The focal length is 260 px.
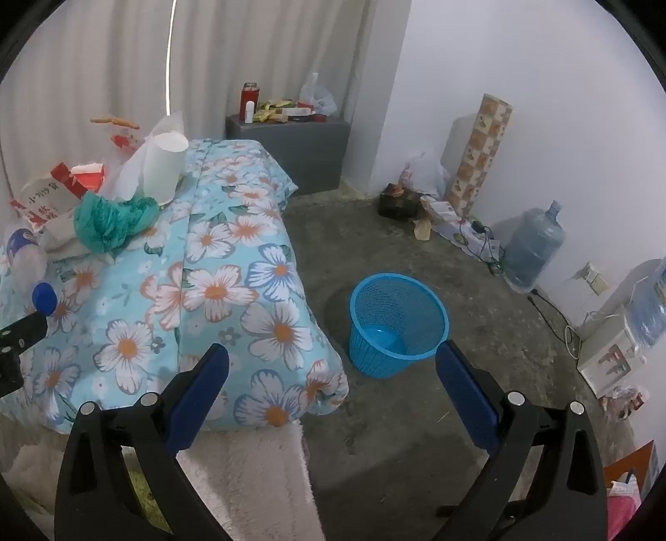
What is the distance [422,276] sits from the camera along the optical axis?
101.7 cm

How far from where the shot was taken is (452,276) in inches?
41.46

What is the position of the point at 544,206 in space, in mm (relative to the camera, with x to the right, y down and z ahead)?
(1120, -360, 959)

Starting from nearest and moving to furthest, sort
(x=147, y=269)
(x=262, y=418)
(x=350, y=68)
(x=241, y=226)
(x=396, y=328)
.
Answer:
1. (x=262, y=418)
2. (x=147, y=269)
3. (x=241, y=226)
4. (x=396, y=328)
5. (x=350, y=68)

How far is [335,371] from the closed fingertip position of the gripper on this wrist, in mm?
119

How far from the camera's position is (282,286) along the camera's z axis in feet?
0.801

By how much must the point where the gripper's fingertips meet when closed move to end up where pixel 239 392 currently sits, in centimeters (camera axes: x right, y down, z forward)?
(-6.8, 4.9, 3.7)

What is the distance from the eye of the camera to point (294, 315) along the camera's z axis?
0.226 m

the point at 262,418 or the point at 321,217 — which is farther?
the point at 321,217

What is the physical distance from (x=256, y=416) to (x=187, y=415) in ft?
0.380

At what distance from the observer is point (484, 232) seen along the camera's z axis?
3.872ft

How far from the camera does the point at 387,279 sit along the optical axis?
0.669 meters

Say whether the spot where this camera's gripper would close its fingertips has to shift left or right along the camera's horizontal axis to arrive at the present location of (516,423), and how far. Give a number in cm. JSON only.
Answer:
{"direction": "right", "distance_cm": 5.2}

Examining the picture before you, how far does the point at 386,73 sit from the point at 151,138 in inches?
48.12

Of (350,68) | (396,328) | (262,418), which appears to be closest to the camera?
(262,418)

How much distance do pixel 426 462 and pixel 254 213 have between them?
28.39 inches

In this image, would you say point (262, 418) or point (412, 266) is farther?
point (412, 266)

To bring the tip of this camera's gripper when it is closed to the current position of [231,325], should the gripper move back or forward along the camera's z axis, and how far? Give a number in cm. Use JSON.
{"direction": "forward", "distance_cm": 7.2}

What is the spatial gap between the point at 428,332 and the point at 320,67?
1.429 meters

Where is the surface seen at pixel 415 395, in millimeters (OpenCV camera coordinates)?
(250, 353, 670)

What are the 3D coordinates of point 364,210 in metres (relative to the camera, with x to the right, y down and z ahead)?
(0.175, -0.337, 1.307)

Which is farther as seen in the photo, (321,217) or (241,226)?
(321,217)

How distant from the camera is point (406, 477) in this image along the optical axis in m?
0.494

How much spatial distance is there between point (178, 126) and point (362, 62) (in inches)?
52.78

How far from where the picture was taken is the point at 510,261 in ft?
3.546

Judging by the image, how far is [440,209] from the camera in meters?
1.230

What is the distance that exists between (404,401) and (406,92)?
1.340 m
